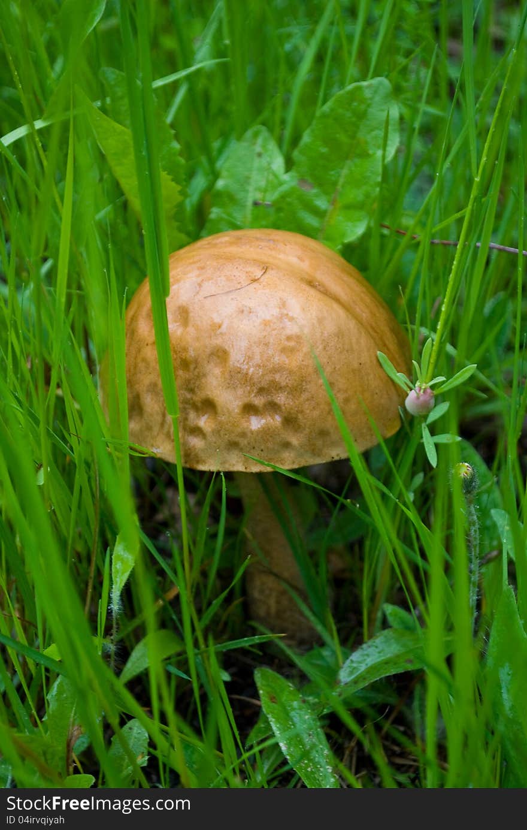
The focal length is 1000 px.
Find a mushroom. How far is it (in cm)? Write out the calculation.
Position in the image: (264, 379)
Edge pixels: (262, 229), (275, 631)
Size in pixels = sqrt((275 - 262)^2 + (631 - 229)^2) = 402 px
True size: about 10.8 cm
Distance = focal length * true size / size in pixels = 1000 * 10.8 / 402 = 26.9 cm
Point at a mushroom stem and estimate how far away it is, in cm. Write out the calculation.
Position in the image: (273, 557)
Edge pixels: (258, 474), (290, 640)
Size in pixels = sqrt((290 - 258)^2 + (640 - 474)^2) = 169 px
True size: about 5.6 cm
Distance = focal length * true size / size in pixels = 1000 * 5.6 / 169 = 33.1 cm
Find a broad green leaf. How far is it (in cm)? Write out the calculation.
Position in the image: (340, 164)
Edge pixels: (307, 234), (380, 78)
Size in pixels = sqrt((380 - 307)^2 + (234 - 78)^2) = 172 px
True size: about 5.5 cm
Distance = focal length * true size / size in pixels = 1000 * 5.5 / 172 = 32.0 cm
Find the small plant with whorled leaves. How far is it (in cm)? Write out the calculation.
Position in the image: (427, 397)
Edge pixels: (427, 340), (436, 463)
Size in pixels = sqrt((436 - 427)^2 + (463 - 340)^2) = 123 px
True size: about 3.3 cm
Distance = focal length * true size / size in pixels = 1000 * 3.3 / 123 = 26.8 cm
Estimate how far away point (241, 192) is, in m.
0.332
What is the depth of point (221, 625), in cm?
32.5
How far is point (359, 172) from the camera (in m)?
0.319
